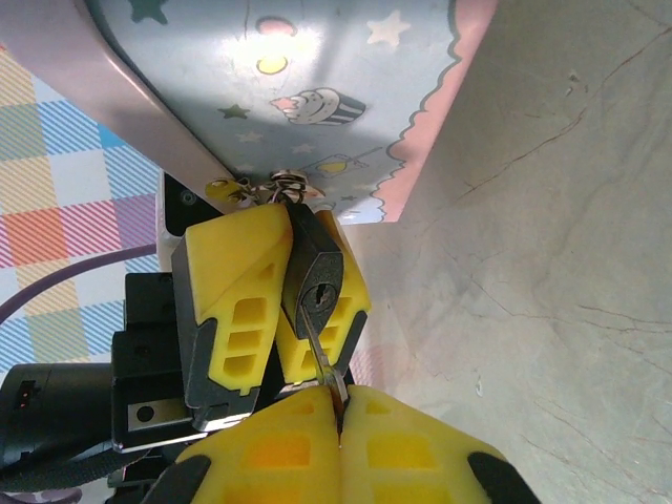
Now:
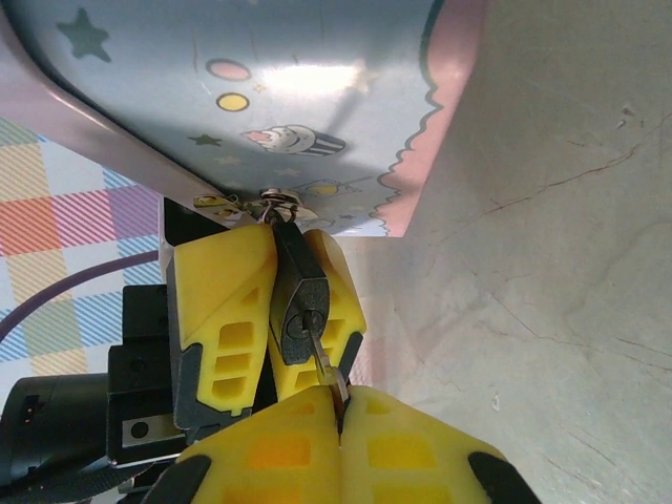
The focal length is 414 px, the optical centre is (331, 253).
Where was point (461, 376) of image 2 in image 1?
[448, 365]
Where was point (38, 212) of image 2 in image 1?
[46, 223]
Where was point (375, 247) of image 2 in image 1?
[368, 240]
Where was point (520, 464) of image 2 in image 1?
[503, 449]
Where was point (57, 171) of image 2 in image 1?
[64, 182]
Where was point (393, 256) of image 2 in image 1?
[384, 252]
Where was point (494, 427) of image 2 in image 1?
[478, 414]
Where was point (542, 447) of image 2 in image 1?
[521, 428]
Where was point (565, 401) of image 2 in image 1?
[538, 377]
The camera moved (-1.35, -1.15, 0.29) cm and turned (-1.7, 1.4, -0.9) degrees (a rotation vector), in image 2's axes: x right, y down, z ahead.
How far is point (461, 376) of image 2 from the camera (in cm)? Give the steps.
Match in image 1: (448, 365)
Lens distortion: small
Without the rotation = (448, 365) rotated by (1.7, -1.4, 0.9) degrees = (435, 353)
Shift in x = 435 - 461 = -26 px
Pixels from centre = 435 - 331 = 104 px
Depth = (focal length · move right - pixels from centre · move ahead) / shift = (414 · (-1.35) - 104 · 0.29) / (-26) = (-558.9 - 30.16) / (-26) = -589.06 / (-26) = 22.7 cm
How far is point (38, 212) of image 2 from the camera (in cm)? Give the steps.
Match in image 1: (46, 223)
Lens distortion: small
Without the rotation = (46, 223) rotated by (1.7, -1.4, 0.9) degrees = (31, 205)
Shift in x = 31 - 38 = -7 px, too small to triangulate
Depth by eye ≈ 66.7 cm
